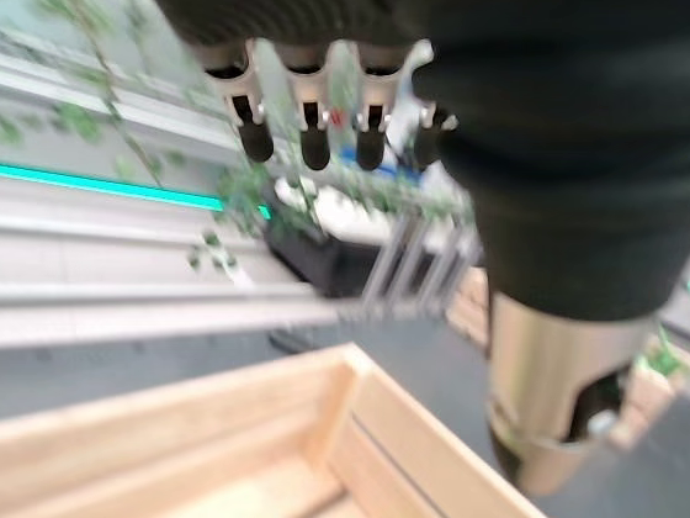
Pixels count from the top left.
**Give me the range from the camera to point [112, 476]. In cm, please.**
25.0

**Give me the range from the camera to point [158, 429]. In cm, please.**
25.9

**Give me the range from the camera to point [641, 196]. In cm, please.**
6.6

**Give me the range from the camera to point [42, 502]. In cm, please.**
22.2

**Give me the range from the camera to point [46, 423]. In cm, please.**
21.4

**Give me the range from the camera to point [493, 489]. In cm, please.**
27.0

